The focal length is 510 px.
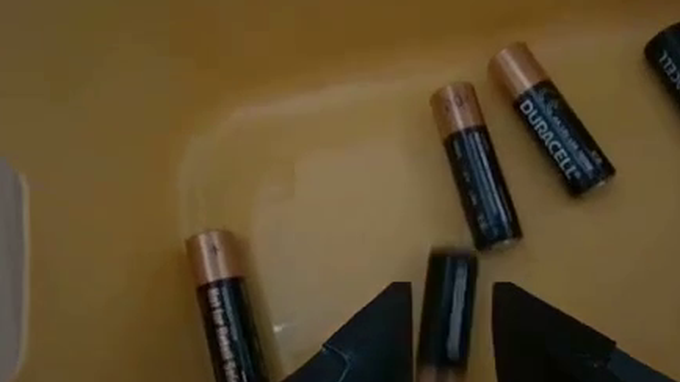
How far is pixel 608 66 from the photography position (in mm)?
150

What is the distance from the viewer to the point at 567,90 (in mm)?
151

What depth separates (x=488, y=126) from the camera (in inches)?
6.06

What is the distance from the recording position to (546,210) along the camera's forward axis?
14.3cm

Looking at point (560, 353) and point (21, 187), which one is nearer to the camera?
point (560, 353)

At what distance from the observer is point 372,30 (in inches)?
5.81

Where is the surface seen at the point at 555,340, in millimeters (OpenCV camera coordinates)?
(32, 22, 71)

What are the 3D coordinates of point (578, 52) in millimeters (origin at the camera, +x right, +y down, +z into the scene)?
(74, -43, 151)

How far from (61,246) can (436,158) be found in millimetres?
103

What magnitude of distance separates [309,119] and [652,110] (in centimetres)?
10.7

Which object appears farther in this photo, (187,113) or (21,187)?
(187,113)

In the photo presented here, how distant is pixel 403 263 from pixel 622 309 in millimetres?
63

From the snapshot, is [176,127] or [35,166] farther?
[176,127]

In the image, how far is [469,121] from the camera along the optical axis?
0.467ft

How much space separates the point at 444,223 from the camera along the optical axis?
15.0cm

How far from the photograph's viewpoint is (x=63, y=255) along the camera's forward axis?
12.5 centimetres

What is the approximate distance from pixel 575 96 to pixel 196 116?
0.387 feet
